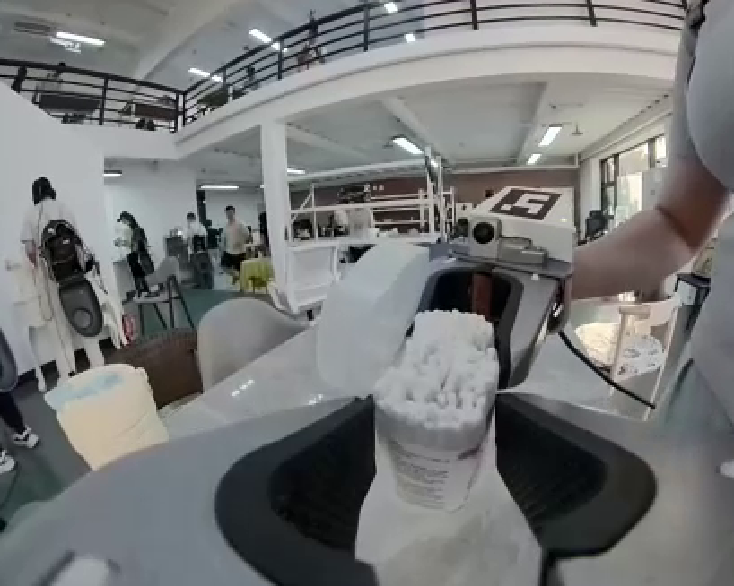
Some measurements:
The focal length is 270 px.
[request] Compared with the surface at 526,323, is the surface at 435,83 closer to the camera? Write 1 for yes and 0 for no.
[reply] 0
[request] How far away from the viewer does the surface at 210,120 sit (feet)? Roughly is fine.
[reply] Roughly 11 feet.
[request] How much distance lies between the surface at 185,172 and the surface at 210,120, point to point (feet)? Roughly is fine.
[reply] Roughly 7 feet.
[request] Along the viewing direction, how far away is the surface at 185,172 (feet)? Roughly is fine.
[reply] Roughly 17 feet.
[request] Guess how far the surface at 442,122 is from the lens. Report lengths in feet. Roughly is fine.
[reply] Roughly 13 feet.
